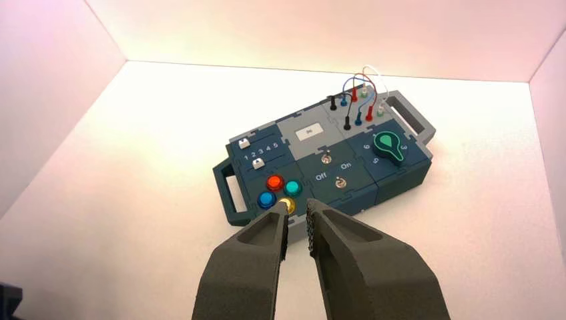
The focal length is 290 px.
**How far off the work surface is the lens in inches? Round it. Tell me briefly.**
It's 20 in up.

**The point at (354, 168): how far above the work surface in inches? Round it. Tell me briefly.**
It's 3 in up.

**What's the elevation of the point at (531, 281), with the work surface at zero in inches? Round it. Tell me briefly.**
Its height is 0 in.

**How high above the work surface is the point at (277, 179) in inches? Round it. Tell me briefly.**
Its height is 4 in.

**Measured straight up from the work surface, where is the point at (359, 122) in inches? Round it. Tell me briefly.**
It's 3 in up.

